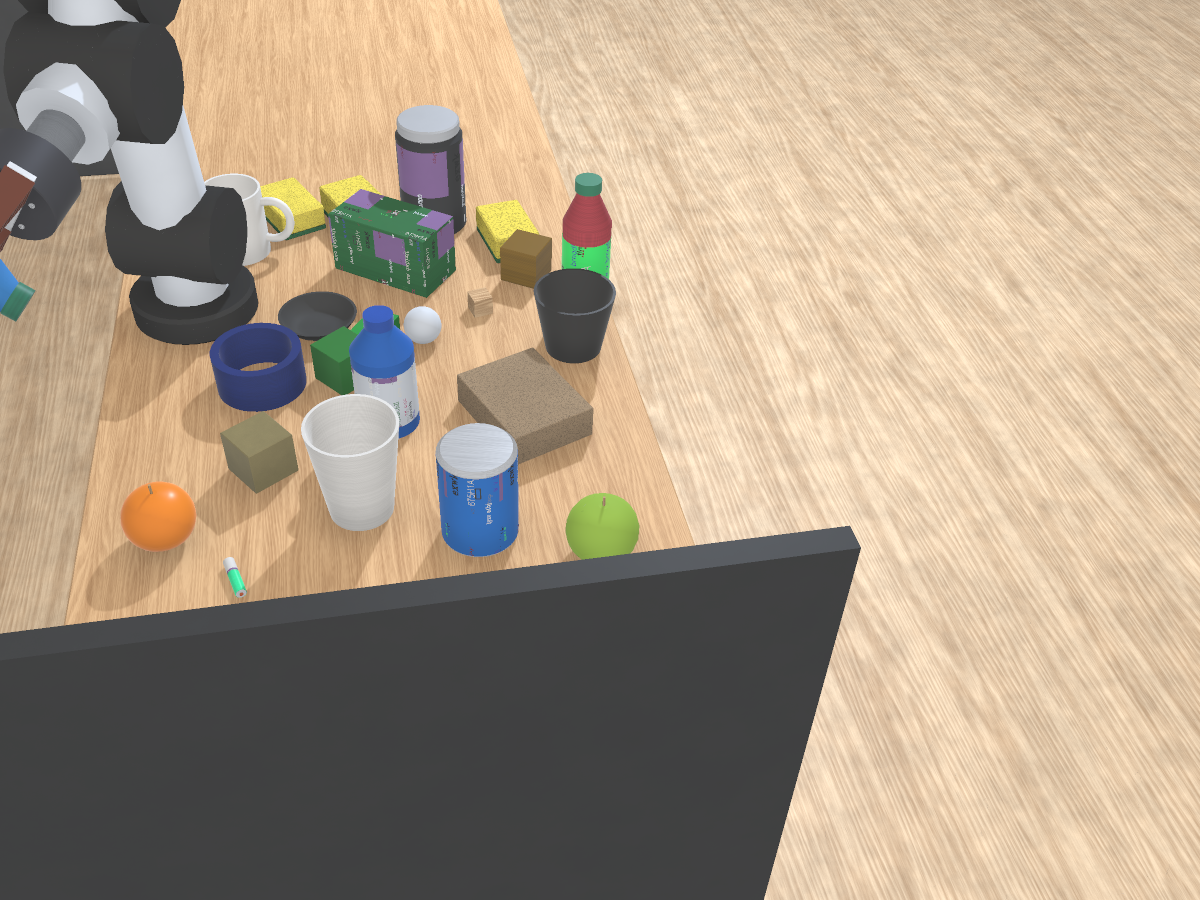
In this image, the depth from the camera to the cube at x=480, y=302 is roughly 1.37 meters.
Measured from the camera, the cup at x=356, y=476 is 1.05 meters away.
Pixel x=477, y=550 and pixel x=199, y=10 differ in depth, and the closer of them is pixel x=477, y=550.
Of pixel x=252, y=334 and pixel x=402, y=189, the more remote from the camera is pixel x=402, y=189.
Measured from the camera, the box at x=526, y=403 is 1.21 meters away.
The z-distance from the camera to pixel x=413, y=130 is 1.41 meters.
